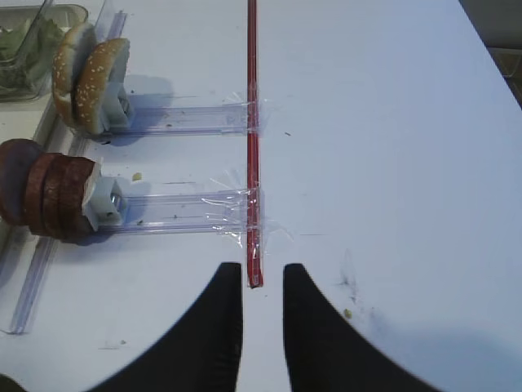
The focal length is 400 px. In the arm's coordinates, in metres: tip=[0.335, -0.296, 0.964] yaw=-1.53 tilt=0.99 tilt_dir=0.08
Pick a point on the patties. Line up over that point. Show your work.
Patties: at (49, 197)
Going straight down, the gripper lands at: (276, 386)
Gap right in the picture ~ -0.153 m
Gap up in the picture ~ 0.111 m
Picture right, in the arm's axes = (cos(yaw), sin(yaw)) = (cos(-1.53), sin(-1.53)) = (0.041, -0.999)
Picture up, in the arm's axes = (-sin(yaw), cos(yaw)) = (0.999, 0.041)
Move = gap right * picture right + gap up * picture up = -0.153 * (0.041, -0.999) + 0.111 * (0.999, 0.041) = (0.105, 0.157) m
New position = tip + move = (0.335, -0.296) + (0.105, 0.157) = (0.440, -0.139) m
Distance to move = sqrt(0.105**2 + 0.157**2) = 0.189 m
Lined up to begin with (within 0.02 m)? 0.189 >= 0.02, so no
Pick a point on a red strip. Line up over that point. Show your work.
Red strip: at (251, 139)
Going straight down, the gripper lands at: (276, 386)
Gap right in the picture ~ -0.018 m
Gap up in the picture ~ 0.214 m
Picture right, in the arm's axes = (cos(yaw), sin(yaw)) = (cos(-1.53), sin(-1.53)) = (0.041, -0.999)
Picture up, in the arm's axes = (-sin(yaw), cos(yaw)) = (0.999, 0.041)
Move = gap right * picture right + gap up * picture up = -0.018 * (0.041, -0.999) + 0.214 * (0.999, 0.041) = (0.213, 0.027) m
New position = tip + move = (0.335, -0.296) + (0.213, 0.027) = (0.548, -0.269) m
Distance to move = sqrt(0.213**2 + 0.027**2) = 0.215 m
Lined up to begin with (within 0.02 m)? 0.215 >= 0.02, so no
